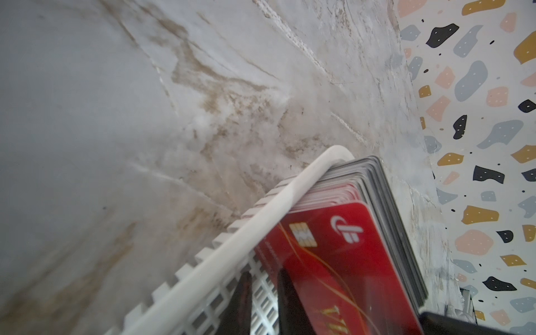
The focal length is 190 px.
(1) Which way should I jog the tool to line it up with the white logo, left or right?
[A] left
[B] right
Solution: B
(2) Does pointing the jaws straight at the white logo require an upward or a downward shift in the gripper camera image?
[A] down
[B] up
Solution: B
